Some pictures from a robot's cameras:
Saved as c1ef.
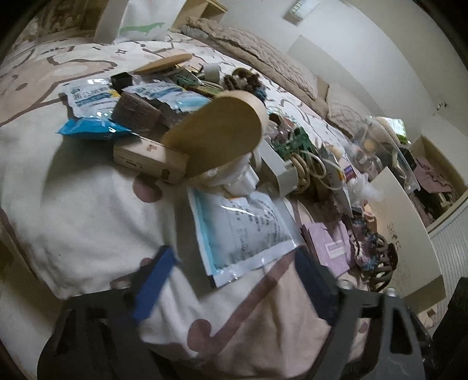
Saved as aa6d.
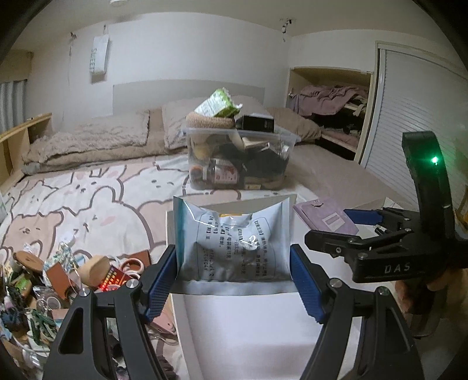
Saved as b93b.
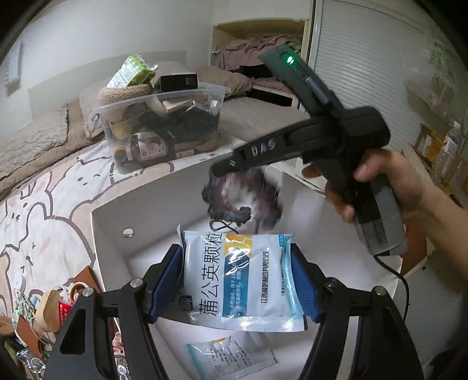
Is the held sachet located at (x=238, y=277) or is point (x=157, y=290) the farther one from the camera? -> I'd go with the held sachet located at (x=238, y=277).
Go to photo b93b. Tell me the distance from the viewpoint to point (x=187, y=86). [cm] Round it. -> It's 38 centimetres away.
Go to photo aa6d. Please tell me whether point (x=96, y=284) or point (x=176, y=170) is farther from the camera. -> The farther one is point (x=176, y=170).
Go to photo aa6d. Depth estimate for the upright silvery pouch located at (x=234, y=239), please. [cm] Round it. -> Looks like 11 centimetres.
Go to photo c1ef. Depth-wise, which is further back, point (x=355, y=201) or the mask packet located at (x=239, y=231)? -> Farther: point (x=355, y=201)
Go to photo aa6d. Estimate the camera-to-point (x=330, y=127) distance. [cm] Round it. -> Around 112 centimetres.
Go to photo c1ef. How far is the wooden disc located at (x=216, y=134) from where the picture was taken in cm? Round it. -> Roughly 11 centimetres from the viewpoint.
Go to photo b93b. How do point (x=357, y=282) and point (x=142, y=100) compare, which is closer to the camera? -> Pretty sure it's point (x=357, y=282).
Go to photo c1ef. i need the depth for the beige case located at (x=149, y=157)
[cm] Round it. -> I'd estimate 11 centimetres.
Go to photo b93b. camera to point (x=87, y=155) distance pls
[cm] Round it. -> Somewhere near 47 centimetres.
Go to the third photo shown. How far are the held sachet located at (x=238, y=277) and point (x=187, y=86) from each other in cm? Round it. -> The distance is about 46 centimetres.
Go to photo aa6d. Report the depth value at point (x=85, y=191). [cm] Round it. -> That's 49 centimetres.
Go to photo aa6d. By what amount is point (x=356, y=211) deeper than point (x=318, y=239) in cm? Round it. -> by 5 centimetres
